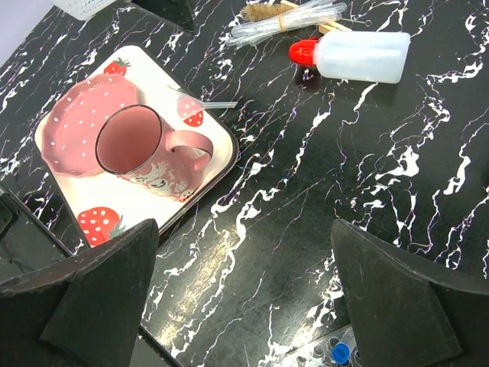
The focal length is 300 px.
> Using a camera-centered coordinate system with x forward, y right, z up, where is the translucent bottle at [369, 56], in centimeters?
[36.3, 14.9, 15.9]
